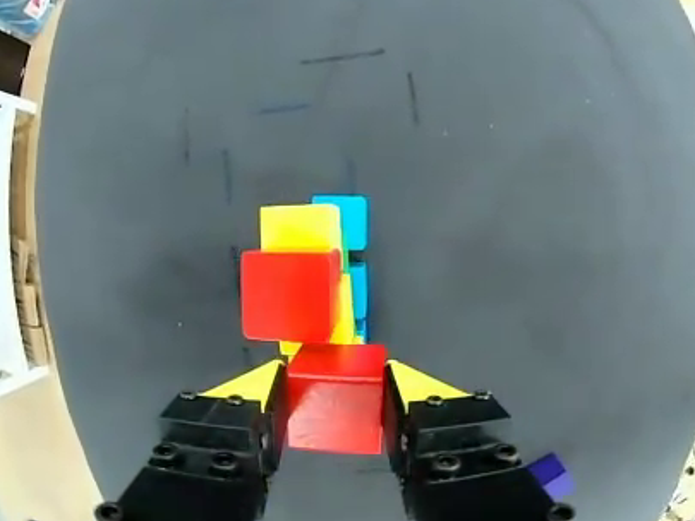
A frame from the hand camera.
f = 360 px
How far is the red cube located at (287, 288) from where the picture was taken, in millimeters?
114 millimeters
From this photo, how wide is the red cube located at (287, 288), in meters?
0.032 meters
